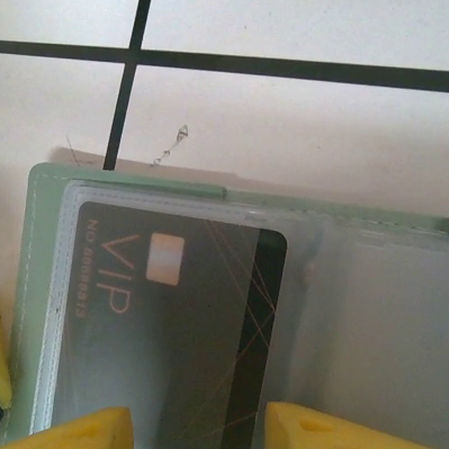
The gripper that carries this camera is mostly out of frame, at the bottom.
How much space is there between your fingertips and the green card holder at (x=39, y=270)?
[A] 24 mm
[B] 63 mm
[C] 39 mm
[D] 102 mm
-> [B] 63 mm
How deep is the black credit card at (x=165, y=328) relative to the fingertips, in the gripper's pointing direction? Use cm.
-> 1.8 cm.
